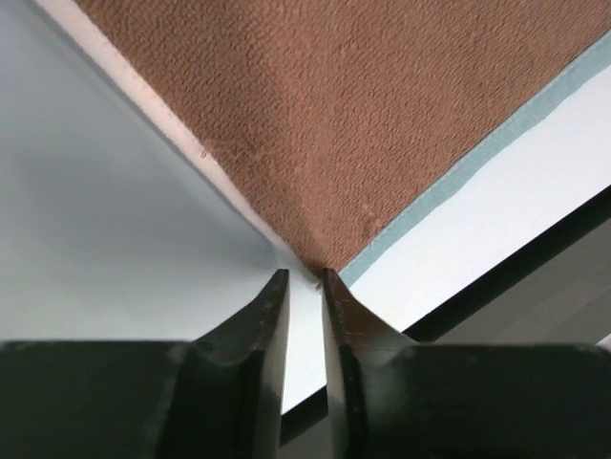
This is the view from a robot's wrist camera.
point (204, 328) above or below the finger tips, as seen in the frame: below
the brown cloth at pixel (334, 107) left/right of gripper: right
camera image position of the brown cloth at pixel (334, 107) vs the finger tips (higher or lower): higher
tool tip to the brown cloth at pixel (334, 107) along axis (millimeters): 32
